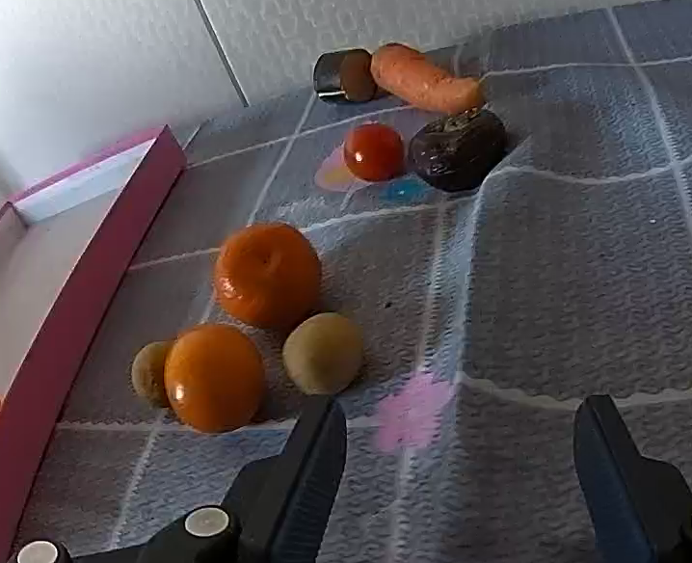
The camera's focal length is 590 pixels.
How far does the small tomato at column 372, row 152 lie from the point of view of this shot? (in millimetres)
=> ~269 millimetres.
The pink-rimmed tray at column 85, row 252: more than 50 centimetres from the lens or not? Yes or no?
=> No.
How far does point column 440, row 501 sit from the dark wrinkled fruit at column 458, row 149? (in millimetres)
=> ~149 millimetres.
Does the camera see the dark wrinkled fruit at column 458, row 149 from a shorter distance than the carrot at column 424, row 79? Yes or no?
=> Yes.
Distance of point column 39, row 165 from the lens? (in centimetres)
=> ~53.0 centimetres.
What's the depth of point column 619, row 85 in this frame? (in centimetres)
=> ~26.1 centimetres.
